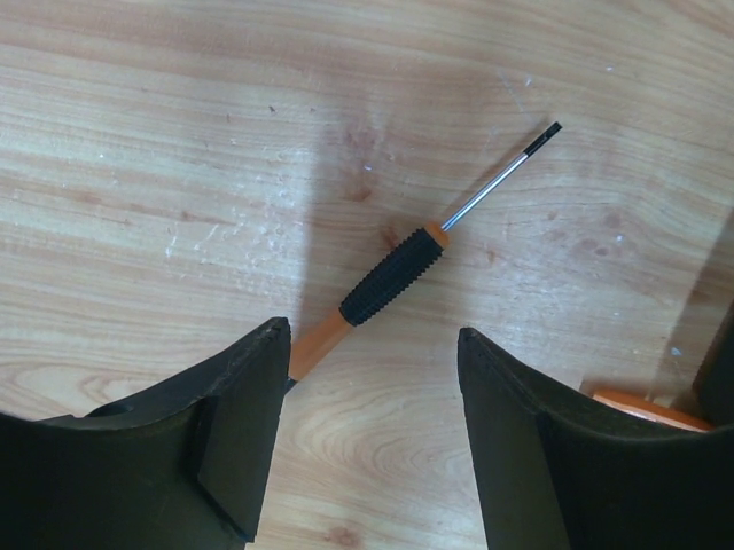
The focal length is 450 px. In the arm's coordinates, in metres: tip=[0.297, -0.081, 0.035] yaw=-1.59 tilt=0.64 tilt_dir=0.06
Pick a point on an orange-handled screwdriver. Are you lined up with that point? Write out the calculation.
Orange-handled screwdriver: at (424, 246)
Spot straight below the gripper: (375, 320)
Offset right in the image ≈ 0.016 m
Offset up in the image ≈ 0.028 m
Image right, in the arm's axes = (cos(yaw), sin(yaw)) = (cos(-1.59), sin(-1.59)) = (-0.019, -1.000)
Image up, in the arm's axes = (-sin(yaw), cos(yaw)) = (1.000, -0.019)
Move = offset right * image right + offset up * image up = 0.016 * (-0.019, -1.000) + 0.028 * (1.000, -0.019) = (0.028, -0.017) m
Goal = tip + move = (0.297, -0.081) + (0.028, -0.017) = (0.325, -0.098) m
Distance to move = sqrt(0.028^2 + (-0.017)^2) = 0.033 m
Lined up (within 0.02 m)? 0.033 >= 0.02, so no
